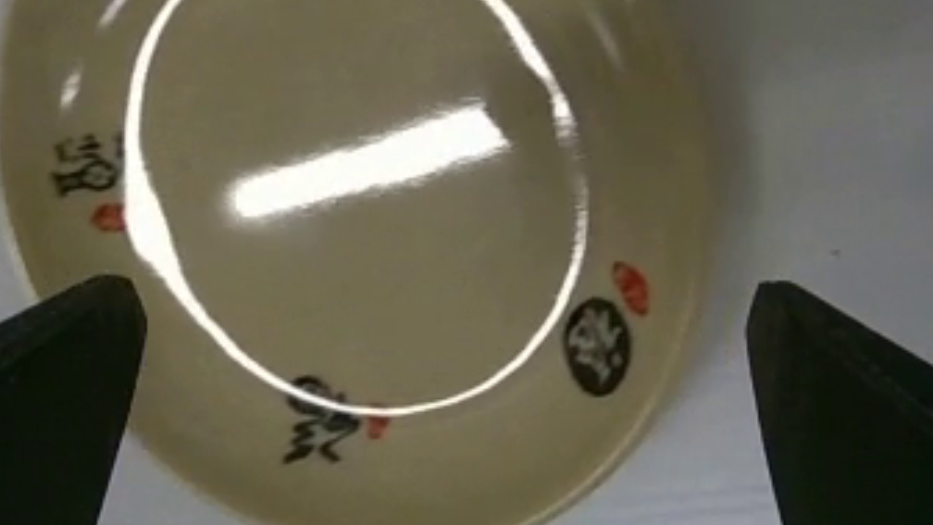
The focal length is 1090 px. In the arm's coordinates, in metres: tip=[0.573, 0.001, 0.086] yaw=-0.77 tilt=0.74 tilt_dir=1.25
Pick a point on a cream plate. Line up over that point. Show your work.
Cream plate: at (342, 90)
Going straight down, the gripper lands at: (568, 206)
Offset right in the image ≈ -0.046 m
Offset up in the image ≈ 0.018 m
Image right, in the arm's axes = (cos(yaw), sin(yaw)) = (cos(-0.77), sin(-0.77)) = (0.718, -0.696)
Image up, in the arm's axes = (-sin(yaw), cos(yaw)) = (0.696, 0.718)
Move = offset right × image right + offset up × image up = -0.046 × (0.718, -0.696) + 0.018 × (0.696, 0.718) = (-0.020, 0.045) m
Goal = tip + move = (0.573, 0.001) + (-0.020, 0.045) = (0.553, 0.046) m
Length of the move = √((-0.020)² + 0.045²) = 0.049 m
Already lined up (within 0.02 m)? 0.049 ≥ 0.02, so no
